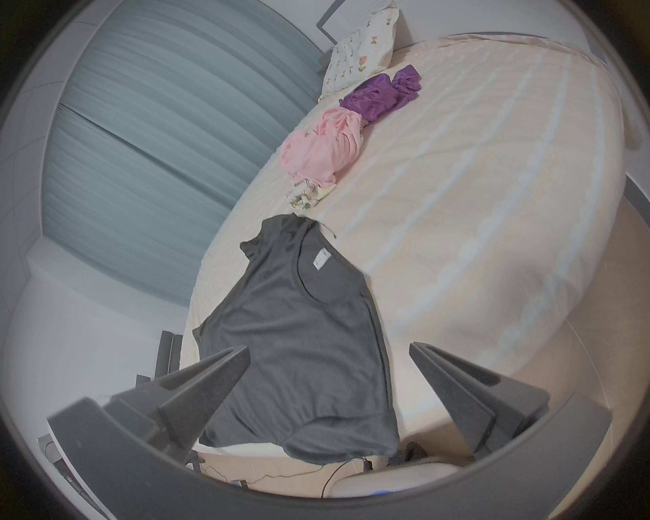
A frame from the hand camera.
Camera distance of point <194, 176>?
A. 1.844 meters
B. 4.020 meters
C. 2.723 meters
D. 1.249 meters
D. 1.249 meters
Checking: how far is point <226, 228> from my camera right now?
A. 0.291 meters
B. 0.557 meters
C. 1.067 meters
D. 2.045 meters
C. 1.067 meters
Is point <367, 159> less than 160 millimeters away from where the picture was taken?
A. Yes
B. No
B. No
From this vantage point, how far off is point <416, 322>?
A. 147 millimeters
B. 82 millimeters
A. 147 millimeters
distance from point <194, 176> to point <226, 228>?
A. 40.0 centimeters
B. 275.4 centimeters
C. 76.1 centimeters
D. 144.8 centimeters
C. 76.1 centimeters
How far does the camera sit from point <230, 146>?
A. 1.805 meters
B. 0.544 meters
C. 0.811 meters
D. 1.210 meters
D. 1.210 meters
